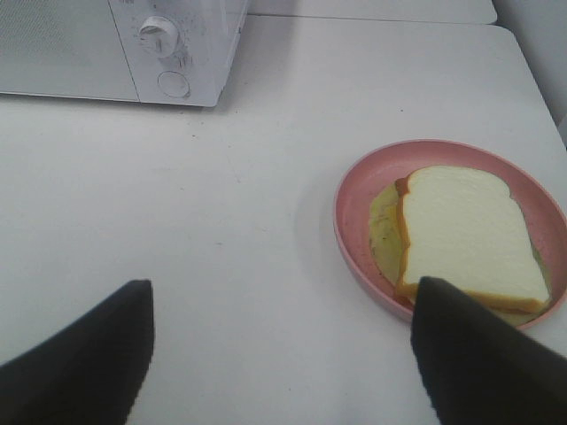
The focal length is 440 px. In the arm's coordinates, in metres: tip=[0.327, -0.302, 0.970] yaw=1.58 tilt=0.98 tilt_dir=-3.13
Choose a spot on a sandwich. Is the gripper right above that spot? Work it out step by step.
Sandwich: pixel (469, 235)
Going straight down, the gripper lands: below the picture
Gap right in the picture ≈ 0.157 m
Gap up in the picture ≈ 0.137 m
Picture right, in the arm's axes = (cos(yaw), sin(yaw)) = (cos(1.58), sin(1.58)) = (-0.009, 1.000)
Picture up, in the arm's axes = (-sin(yaw), cos(yaw)) = (-1.000, -0.009)
Move = gap right × picture right + gap up × picture up = 0.157 × (-0.009, 1.000) + 0.137 × (-1.000, -0.009) = (-0.138, 0.156) m
Target = tip + move = (0.327, -0.302) + (-0.138, 0.156) = (0.189, -0.146) m
Length of the move = √((-0.138)² + 0.156²) = 0.208 m
Lined up (within 0.02 m)? 0.208 ≥ 0.02, so no
